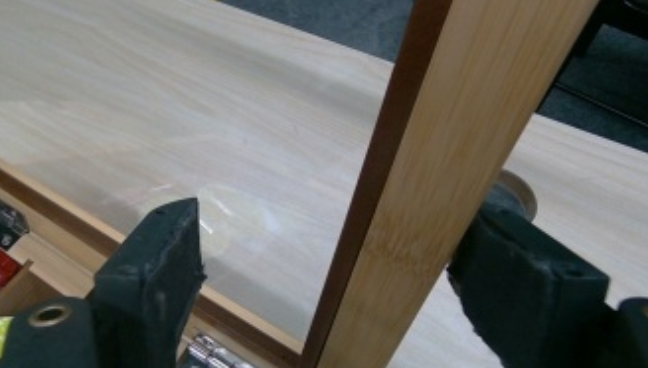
Depth estimate for the point at (589, 272), please. (in inches) Just the number.
Answer: 2.7
What's the depth of the point at (394, 295) in this frame in inches? Just the number.
Answer: 4.0
How much farther from the camera is the point at (238, 181) than the point at (36, 218) in inches? Just the number.
Answer: 4.5
Please tell me the depth of the point at (593, 183) as seen from the camera. (in inches) Just the number.
Answer: 11.8
Give me the range from the camera to the point at (362, 200). (in inches) Just the number.
Answer: 3.6
How far away does the point at (461, 38) sit from the point where this was shot in inches? Just the number.
Answer: 2.5
